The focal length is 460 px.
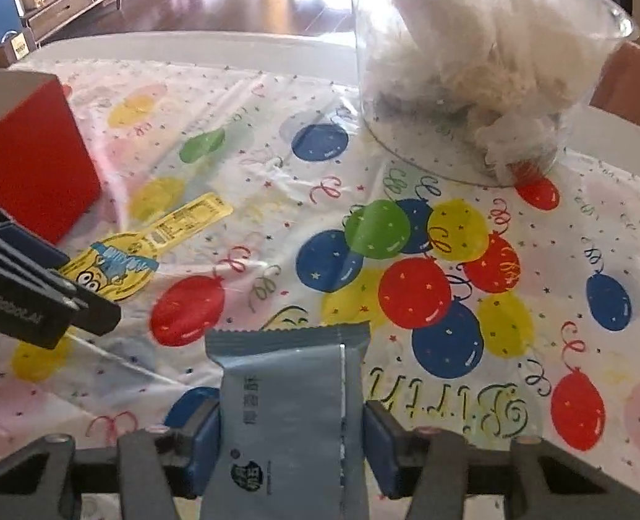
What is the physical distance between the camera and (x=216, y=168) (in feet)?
1.123

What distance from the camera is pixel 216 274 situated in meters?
0.278

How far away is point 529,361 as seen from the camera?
0.243 m

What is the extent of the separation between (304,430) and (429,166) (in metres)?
0.263

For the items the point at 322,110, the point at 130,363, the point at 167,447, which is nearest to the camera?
the point at 167,447

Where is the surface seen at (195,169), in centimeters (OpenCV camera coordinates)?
(-9.4, -7.1, 34.2)

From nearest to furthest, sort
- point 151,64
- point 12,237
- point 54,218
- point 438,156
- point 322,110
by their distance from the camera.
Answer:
point 12,237, point 54,218, point 438,156, point 322,110, point 151,64

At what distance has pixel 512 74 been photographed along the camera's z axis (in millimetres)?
266

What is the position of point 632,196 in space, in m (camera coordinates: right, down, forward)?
(0.279, -0.063, 0.341)

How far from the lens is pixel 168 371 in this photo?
0.236 m

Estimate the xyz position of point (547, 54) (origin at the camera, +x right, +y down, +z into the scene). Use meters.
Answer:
(0.150, -0.137, 0.255)

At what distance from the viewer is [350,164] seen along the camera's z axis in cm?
34.6

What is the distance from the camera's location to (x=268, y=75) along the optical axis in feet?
1.436

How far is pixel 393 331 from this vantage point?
25.5 centimetres

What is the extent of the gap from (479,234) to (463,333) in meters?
0.081

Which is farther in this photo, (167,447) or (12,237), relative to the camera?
(12,237)

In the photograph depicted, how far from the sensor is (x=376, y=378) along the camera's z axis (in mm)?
237

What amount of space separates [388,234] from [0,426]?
0.886 ft

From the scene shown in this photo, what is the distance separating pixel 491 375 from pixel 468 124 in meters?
0.200

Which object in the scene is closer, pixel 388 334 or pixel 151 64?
pixel 388 334

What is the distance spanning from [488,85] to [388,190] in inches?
4.12

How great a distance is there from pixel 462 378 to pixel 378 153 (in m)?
0.190

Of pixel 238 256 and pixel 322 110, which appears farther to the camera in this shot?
pixel 322 110
